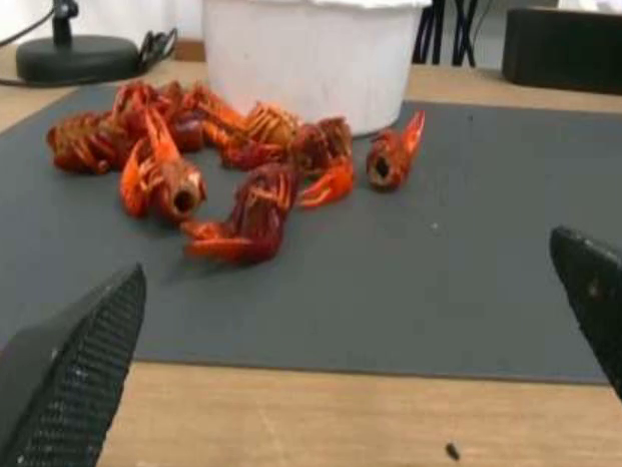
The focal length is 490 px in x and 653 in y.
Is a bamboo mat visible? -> No
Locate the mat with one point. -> column 346, row 259
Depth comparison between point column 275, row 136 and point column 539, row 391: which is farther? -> Point column 275, row 136
